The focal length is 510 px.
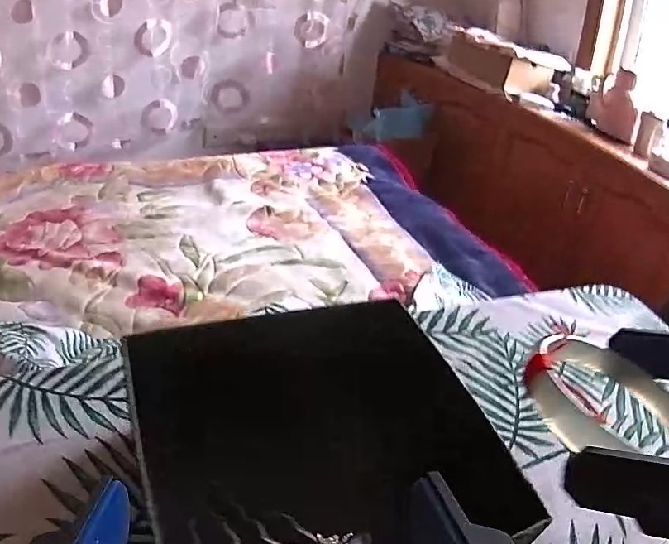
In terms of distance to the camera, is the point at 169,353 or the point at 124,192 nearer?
the point at 169,353

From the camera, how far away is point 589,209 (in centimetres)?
134.3

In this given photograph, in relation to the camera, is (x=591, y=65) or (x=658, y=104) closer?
(x=658, y=104)

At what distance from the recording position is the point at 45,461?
0.630 feet

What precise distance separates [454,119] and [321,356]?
1.74 m

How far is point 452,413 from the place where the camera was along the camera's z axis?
7.73 inches

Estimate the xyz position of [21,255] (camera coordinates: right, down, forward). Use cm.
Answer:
(-57.0, -4.9, 80.9)

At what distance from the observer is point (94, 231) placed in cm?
92.3

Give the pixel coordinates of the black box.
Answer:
(314, 402)

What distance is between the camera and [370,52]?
207.7 cm

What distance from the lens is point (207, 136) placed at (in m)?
1.98

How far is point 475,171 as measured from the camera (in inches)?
68.42

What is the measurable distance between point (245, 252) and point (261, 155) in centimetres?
50.4

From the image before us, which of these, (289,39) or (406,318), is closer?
(406,318)

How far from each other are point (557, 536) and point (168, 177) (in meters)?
1.16

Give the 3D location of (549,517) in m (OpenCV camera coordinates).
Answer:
(0.077, 0.080, 0.149)

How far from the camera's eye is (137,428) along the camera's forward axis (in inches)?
6.02

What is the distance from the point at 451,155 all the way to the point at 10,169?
5.421 ft
